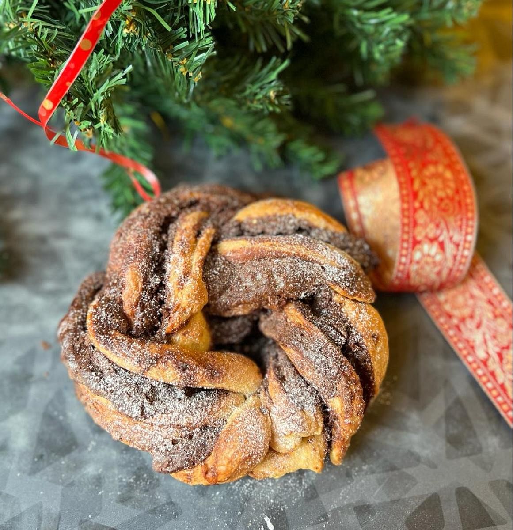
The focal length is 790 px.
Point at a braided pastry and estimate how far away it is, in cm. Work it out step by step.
Position in the image: (228, 334)
Edges: (61, 328), (387, 344)
Size in pixels = √((387 - 61)² + (344 - 328)²) = 326 px
Physical size ≈ 16.5 cm
Distance from the camera = focal length · physical size / size in pixels = 790 · 16.5 / 326 = 40.0 cm
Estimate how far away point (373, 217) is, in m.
0.485
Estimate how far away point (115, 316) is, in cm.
39.5
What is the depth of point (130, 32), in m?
0.380
